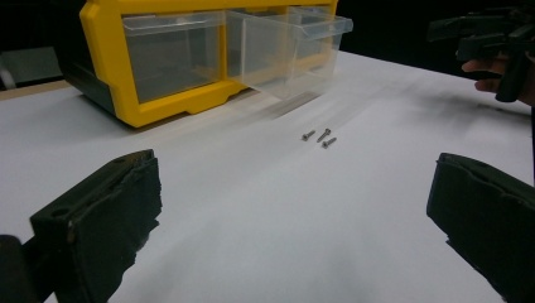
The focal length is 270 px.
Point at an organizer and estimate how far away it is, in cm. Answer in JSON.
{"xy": [158, 57], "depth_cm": 27.1}
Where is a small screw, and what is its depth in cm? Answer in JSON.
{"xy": [329, 142], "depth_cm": 28.5}
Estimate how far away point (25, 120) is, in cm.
27.8
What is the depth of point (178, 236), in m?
0.176
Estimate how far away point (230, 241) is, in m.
0.177
